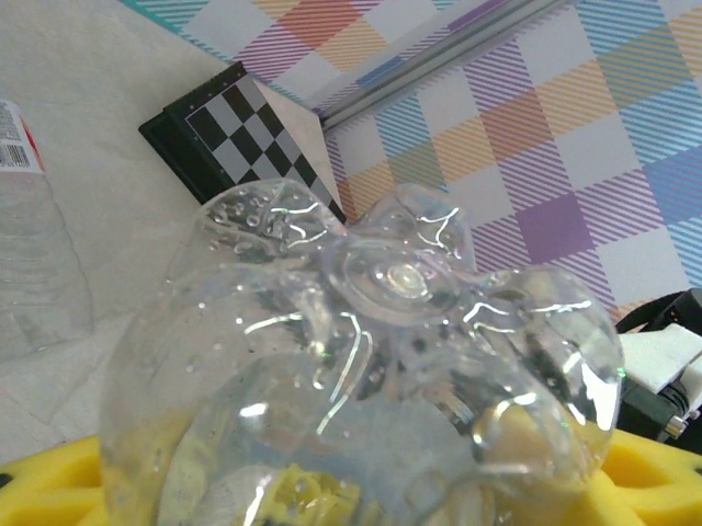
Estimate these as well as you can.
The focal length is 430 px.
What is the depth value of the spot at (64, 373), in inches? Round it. 12 inches.
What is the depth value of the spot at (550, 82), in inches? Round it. 26 inches.
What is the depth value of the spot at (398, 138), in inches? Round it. 31 inches.
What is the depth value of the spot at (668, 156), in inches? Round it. 23 inches.
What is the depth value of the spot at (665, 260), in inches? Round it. 23 inches.
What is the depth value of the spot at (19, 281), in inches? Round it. 10 inches.
